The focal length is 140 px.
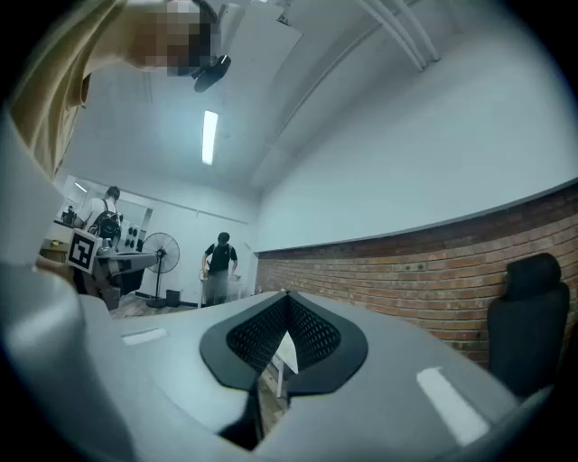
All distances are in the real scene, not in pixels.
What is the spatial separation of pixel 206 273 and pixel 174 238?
1.088 m

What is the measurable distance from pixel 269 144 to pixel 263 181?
124.6cm

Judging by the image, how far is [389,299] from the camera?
73.3 centimetres

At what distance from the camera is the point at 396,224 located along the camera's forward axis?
2.354ft

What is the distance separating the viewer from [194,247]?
2.509 m

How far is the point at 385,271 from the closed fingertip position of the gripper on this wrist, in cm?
102.8

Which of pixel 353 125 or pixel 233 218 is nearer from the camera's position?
pixel 353 125

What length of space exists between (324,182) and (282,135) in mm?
1215

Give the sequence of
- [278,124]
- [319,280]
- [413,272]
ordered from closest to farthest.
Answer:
1. [413,272]
2. [319,280]
3. [278,124]

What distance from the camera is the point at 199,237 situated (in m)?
2.604

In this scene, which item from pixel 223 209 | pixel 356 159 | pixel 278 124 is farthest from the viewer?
pixel 223 209

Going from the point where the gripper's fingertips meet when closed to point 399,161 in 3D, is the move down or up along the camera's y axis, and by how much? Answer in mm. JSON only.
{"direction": "up", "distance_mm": 497}

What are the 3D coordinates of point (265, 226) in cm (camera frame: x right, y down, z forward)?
(-53.3, 0.8, 280.6)

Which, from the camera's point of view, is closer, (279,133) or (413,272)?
(413,272)

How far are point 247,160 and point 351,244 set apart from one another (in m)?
2.604

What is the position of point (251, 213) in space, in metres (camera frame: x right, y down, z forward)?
(-1.002, -0.317, 3.395)

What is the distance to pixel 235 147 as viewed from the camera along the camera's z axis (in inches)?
90.65

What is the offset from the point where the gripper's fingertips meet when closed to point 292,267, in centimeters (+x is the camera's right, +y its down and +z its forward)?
(3.2, 54.1, 175.6)

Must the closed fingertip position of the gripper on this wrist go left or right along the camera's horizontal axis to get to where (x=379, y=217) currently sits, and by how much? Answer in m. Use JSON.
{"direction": "right", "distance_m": 0.617}

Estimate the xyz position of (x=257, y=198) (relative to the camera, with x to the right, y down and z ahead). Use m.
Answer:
(-0.882, -0.725, 3.566)

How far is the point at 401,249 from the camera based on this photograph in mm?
762

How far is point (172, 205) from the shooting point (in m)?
2.400

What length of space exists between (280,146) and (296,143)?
29.3cm

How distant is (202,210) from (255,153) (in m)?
1.713

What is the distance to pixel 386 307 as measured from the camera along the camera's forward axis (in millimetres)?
728

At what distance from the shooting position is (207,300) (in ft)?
6.521

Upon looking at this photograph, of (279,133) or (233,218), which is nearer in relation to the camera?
(279,133)
